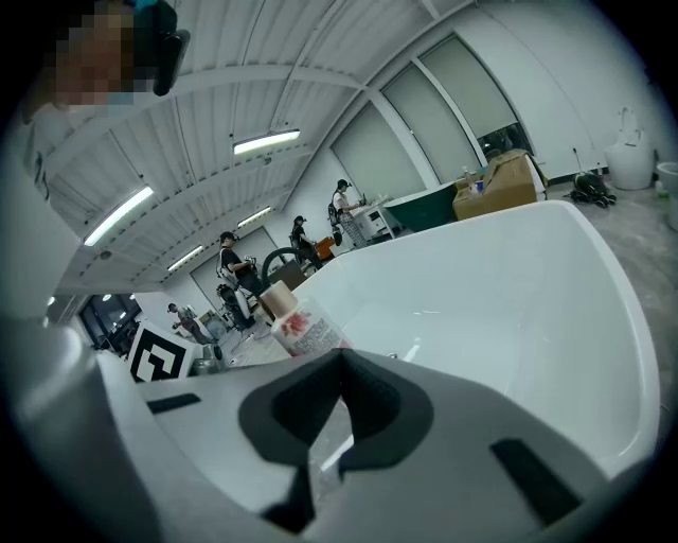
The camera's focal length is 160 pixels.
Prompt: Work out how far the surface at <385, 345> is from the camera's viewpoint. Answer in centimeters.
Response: 86

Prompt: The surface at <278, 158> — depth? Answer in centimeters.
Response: 298

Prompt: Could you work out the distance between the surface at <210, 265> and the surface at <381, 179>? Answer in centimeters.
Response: 602

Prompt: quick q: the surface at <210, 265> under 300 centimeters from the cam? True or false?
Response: False.

